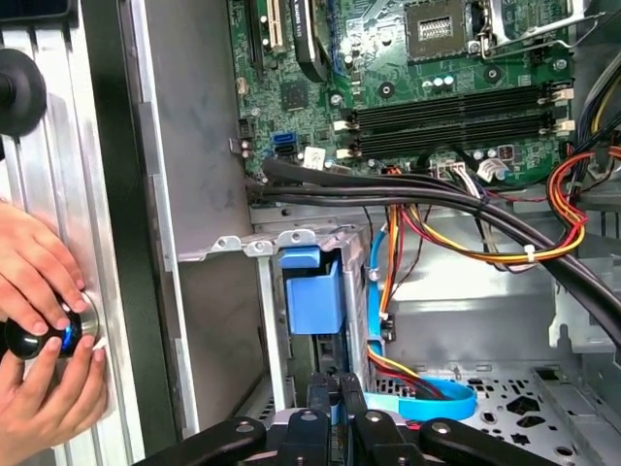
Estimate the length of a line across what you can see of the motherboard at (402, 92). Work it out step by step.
True size ~ 23.9 cm
Edges: (237, 92), (571, 92)
Size in pixels = 571 - 237 = 334 px
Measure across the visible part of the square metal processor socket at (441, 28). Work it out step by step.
True size ~ 4.1 cm
Edges: (405, 32), (464, 27)
Size in pixels = sqrt((464 - 405)**2 + (32 - 27)**2) = 59 px
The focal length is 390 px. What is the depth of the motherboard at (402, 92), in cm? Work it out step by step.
Depth = focal length * true size / size in pixels = 390 * 23.9 / 334 = 27.9 cm
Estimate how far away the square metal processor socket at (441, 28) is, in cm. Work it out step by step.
Depth = focal length * true size / size in pixels = 390 * 4.1 / 59 = 27.1 cm
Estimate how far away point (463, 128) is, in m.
0.276
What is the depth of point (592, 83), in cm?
26.6
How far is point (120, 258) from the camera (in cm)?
17.3
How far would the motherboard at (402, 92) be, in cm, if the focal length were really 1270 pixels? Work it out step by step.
Depth = focal length * true size / size in pixels = 1270 * 23.9 / 334 = 90.9 cm
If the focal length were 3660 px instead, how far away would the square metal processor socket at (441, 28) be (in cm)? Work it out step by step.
Depth = focal length * true size / size in pixels = 3660 * 4.1 / 59 = 254.3 cm
